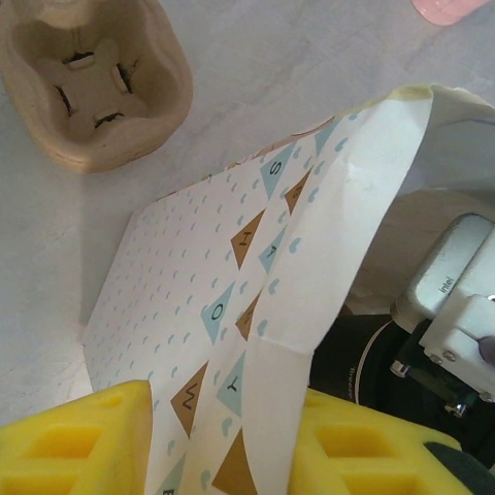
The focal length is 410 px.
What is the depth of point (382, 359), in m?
0.21
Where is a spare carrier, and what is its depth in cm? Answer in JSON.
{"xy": [92, 77], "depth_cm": 27.6}
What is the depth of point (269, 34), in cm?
36.6
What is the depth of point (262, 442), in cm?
6.7
